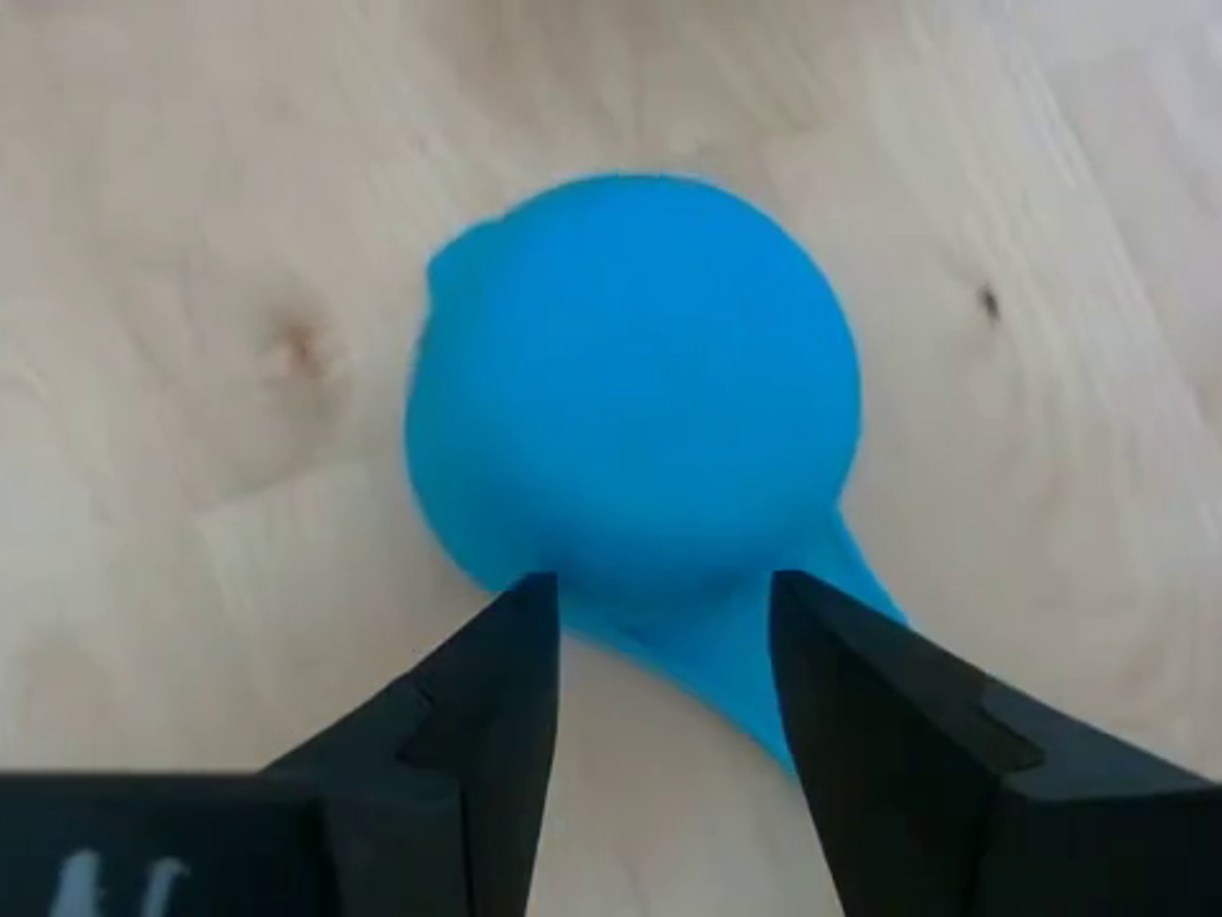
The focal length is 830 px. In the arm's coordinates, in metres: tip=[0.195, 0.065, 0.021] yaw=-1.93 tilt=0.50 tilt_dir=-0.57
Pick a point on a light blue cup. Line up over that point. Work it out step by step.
Light blue cup: at (637, 390)
Where the gripper would land: (662, 603)
Error right in the picture ≈ -0.005 m
Error up in the picture ≈ 0.027 m
Picture right, in the arm's axes = (cos(yaw), sin(yaw)) = (cos(-1.93), sin(-1.93)) = (-0.352, -0.936)
Picture up, in the arm's axes = (-sin(yaw), cos(yaw)) = (0.936, -0.352)
Move = error right × picture right + error up × picture up = -0.005 × (-0.352, -0.936) + 0.027 × (0.936, -0.352) = (0.027, -0.005) m
New position = tip + move = (0.195, 0.065) + (0.027, -0.005) = (0.222, 0.060) m
Length of the move = √(0.027² + (-0.005)²) = 0.027 m
Lined up already (within 0.02 m)? 0.027 ≥ 0.02, so no
